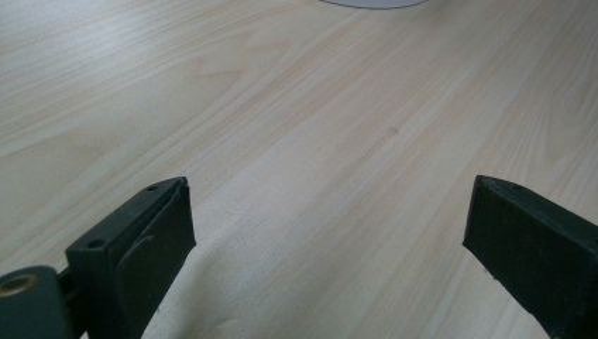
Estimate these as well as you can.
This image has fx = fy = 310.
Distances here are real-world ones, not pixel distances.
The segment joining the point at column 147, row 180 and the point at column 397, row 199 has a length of one hundred nineteen millimetres.
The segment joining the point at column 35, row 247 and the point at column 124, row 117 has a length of sixty-eight millimetres.
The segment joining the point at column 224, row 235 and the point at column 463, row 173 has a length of one hundred thirty millimetres.
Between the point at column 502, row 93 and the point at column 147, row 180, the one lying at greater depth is the point at column 502, row 93.
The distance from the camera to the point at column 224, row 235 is one hundred thirty-two millimetres.
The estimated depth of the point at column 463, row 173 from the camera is one hundred sixty-eight millimetres.
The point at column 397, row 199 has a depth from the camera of one hundred fifty-three millimetres.
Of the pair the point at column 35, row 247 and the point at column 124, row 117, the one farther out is the point at column 124, row 117.
